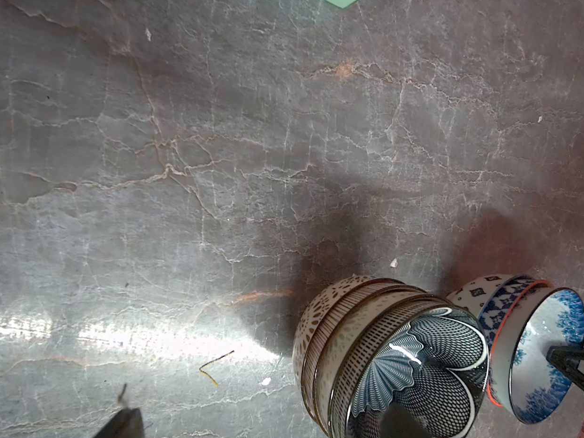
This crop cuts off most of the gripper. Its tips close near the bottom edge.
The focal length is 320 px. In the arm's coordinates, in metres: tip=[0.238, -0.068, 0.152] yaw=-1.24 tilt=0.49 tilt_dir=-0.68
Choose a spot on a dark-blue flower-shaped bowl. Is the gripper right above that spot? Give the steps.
Dark-blue flower-shaped bowl: at (433, 354)
Going straight down, the gripper lands at: (175, 277)
Gap right in the picture: about 0.165 m
Gap up in the picture: about -0.053 m
Picture right, in the arm's axes = (cos(yaw), sin(yaw)) = (cos(-1.24), sin(-1.24)) = (0.325, -0.946)
Picture up, in the arm's axes = (-sin(yaw), cos(yaw)) = (0.946, 0.325)
Move = gap right * picture right + gap up * picture up = 0.165 * (0.325, -0.946) + (-0.053) * (0.946, 0.325) = (0.003, -0.173) m
Goal = tip + move = (0.238, -0.068) + (0.003, -0.173) = (0.241, -0.241) m
Length of the move = sqrt(0.003^2 + (-0.173)^2) = 0.173 m
Lined up (within 0.02 m)? 0.173 >= 0.02, so no
